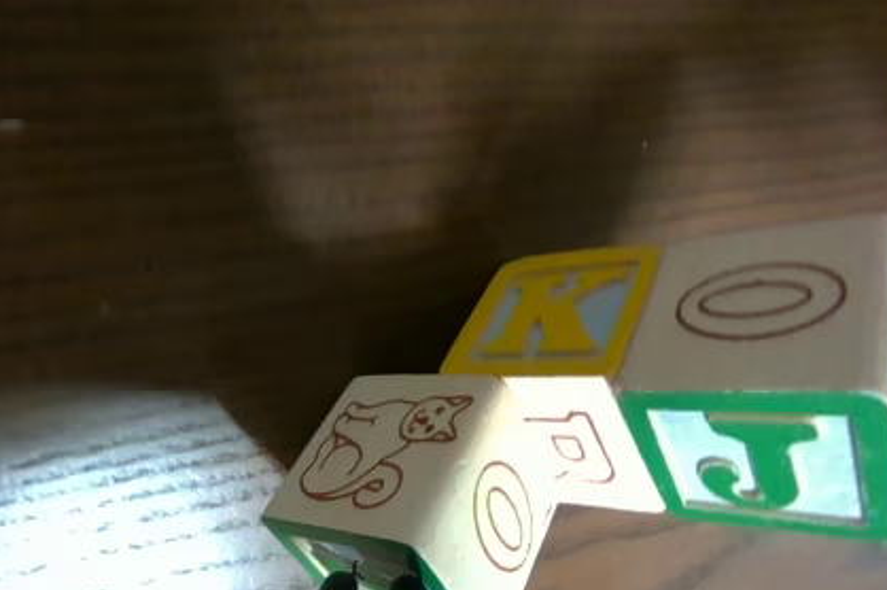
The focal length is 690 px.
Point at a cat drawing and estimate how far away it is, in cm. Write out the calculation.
Position in the image: (376, 429)
Opposite edges: (318, 499), (427, 397)
Size in pixels = sqrt((427 - 318)**2 + (499 - 397)**2) = 149 px
True size ~ 2.1 cm
Depth = focal length * true size / size in pixels = 690 * 2.1 / 149 = 9.7 cm
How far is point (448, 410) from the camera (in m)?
0.10
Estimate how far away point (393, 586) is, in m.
0.09
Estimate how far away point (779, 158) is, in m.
0.14
